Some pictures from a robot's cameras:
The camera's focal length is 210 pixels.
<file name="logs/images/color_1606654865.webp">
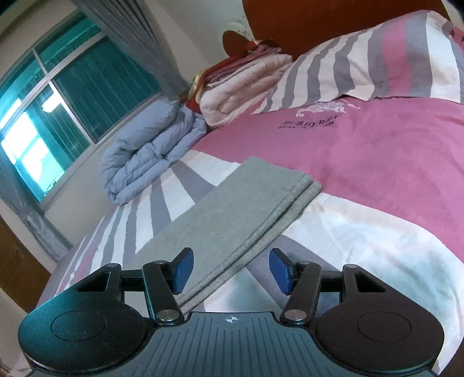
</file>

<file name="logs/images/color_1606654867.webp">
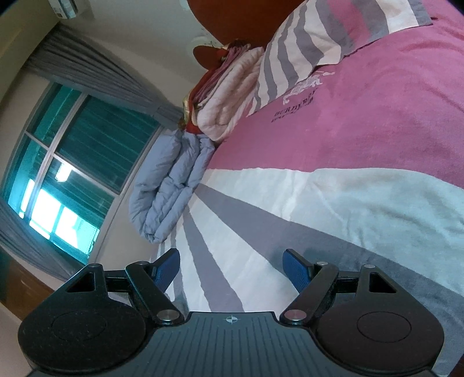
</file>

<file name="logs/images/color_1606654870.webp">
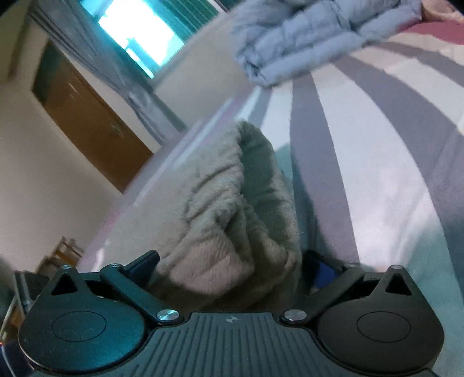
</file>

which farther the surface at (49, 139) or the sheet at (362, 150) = surface at (49, 139)
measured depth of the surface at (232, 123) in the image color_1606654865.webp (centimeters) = 77.1
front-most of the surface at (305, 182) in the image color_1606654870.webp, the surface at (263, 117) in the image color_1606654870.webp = surface at (305, 182) in the image color_1606654870.webp
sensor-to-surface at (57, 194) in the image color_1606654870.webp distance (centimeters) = 172.0
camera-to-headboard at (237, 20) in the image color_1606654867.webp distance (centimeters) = 77.6
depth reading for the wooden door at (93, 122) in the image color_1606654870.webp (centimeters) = 165.9
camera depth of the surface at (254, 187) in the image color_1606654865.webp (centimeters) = 28.5
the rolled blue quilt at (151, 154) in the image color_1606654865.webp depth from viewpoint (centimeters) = 86.0
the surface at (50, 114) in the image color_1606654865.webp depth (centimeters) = 131.0
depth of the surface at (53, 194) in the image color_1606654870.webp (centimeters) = 168.4
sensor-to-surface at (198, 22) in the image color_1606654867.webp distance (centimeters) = 95.7
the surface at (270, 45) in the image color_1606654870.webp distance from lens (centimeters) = 39.0
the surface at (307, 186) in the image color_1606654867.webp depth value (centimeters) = 23.5
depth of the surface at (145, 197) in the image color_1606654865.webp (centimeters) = 69.3
